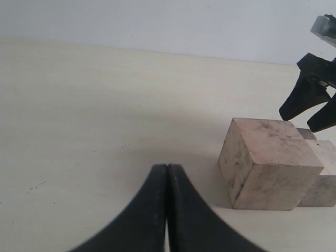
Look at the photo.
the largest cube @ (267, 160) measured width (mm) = 129
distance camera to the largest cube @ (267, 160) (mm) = 267
